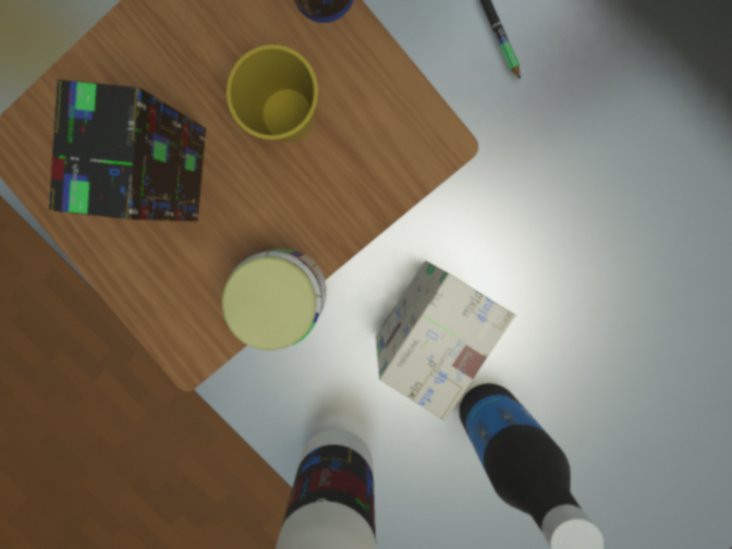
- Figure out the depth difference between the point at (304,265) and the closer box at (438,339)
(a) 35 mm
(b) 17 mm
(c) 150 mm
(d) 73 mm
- d
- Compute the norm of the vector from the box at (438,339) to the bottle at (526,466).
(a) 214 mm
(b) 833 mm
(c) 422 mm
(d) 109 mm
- d
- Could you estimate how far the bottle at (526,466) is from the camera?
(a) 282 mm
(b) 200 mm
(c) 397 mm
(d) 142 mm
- c
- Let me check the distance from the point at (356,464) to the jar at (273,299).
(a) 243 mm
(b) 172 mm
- b
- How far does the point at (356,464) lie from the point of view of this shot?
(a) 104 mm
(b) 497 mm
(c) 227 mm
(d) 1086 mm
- b
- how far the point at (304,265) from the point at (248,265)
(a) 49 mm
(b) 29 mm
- a
